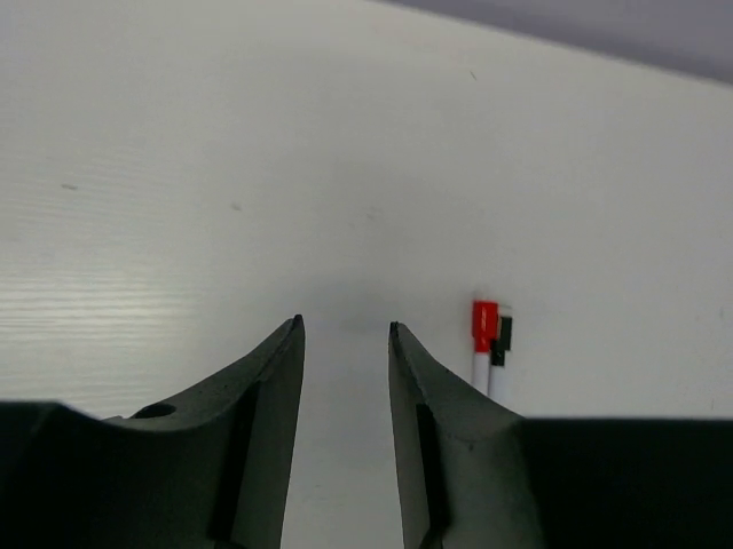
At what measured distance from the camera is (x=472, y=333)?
292mm

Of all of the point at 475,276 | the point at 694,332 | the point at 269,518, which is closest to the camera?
the point at 269,518

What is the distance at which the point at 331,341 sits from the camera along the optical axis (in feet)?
0.862

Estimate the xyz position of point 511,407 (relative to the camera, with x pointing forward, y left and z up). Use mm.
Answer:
(298, -98, -87)

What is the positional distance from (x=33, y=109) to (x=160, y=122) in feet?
0.194

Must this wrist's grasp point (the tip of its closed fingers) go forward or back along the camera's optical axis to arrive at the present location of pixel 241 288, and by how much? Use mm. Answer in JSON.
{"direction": "forward", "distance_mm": 100}

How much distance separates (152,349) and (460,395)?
19.6cm

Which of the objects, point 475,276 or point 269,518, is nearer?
point 269,518

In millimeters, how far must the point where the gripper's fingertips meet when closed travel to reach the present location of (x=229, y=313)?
119

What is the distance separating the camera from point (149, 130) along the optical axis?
0.240m

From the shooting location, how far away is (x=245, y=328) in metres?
0.248

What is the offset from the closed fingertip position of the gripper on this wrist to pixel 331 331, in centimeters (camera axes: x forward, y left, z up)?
(11.4, 1.4, -1.4)

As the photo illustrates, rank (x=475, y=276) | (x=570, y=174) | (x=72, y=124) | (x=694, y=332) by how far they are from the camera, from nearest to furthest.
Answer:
(x=72, y=124) < (x=475, y=276) < (x=570, y=174) < (x=694, y=332)

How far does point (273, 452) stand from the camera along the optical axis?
0.099 meters

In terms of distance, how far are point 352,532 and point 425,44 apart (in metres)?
0.310

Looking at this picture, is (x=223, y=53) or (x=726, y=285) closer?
(x=223, y=53)

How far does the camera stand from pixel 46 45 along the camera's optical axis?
22.7 centimetres

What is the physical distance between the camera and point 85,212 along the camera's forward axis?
0.228m

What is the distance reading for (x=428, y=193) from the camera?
29.0 centimetres

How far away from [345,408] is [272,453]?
16.9cm

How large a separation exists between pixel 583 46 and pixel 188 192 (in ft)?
1.041

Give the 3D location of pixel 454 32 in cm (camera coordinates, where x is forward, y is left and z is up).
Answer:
(30.4, -6.1, 16.8)

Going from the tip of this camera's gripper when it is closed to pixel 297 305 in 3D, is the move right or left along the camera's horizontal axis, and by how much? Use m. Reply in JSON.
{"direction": "left", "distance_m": 0.033}

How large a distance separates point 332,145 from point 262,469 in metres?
0.217

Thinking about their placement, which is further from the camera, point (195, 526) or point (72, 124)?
point (72, 124)

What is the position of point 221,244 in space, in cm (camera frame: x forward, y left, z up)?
(24.8, 7.9, 1.8)

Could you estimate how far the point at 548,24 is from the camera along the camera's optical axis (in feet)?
1.087
